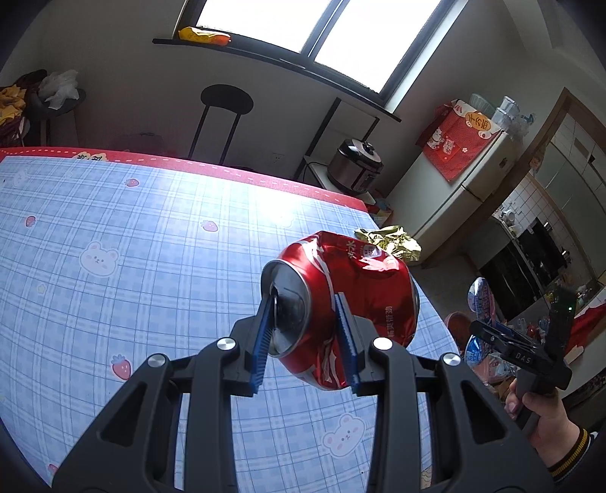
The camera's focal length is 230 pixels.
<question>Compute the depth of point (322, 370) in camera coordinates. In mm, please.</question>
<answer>98 mm</answer>
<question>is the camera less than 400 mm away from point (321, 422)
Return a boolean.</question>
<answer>true</answer>
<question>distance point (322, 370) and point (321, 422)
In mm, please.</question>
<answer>207 mm</answer>
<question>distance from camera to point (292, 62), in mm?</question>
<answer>999 mm</answer>
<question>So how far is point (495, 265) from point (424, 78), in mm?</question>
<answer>2624 mm</answer>
